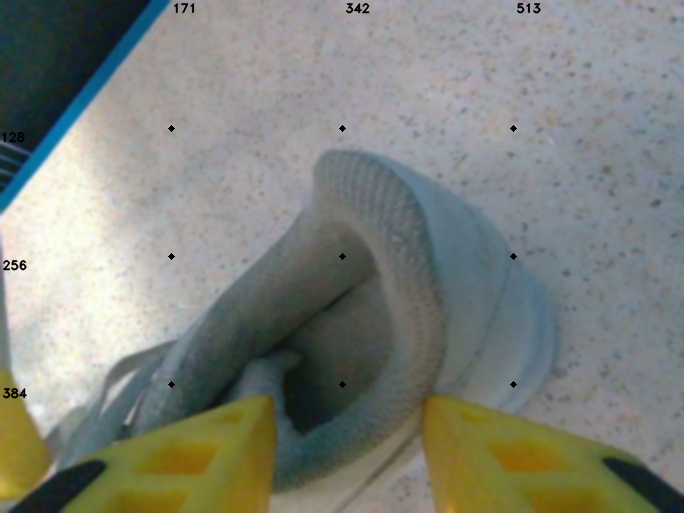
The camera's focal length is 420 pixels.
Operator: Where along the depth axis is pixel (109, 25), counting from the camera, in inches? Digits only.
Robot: 17.8
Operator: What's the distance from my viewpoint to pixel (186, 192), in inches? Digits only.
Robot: 12.1
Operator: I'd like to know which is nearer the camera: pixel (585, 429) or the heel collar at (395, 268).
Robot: heel collar at (395, 268)
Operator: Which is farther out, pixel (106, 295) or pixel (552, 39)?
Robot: pixel (106, 295)
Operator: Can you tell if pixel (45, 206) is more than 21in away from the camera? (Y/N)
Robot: N
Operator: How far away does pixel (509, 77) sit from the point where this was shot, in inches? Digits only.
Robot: 7.9
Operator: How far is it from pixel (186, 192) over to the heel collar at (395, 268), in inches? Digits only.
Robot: 10.5
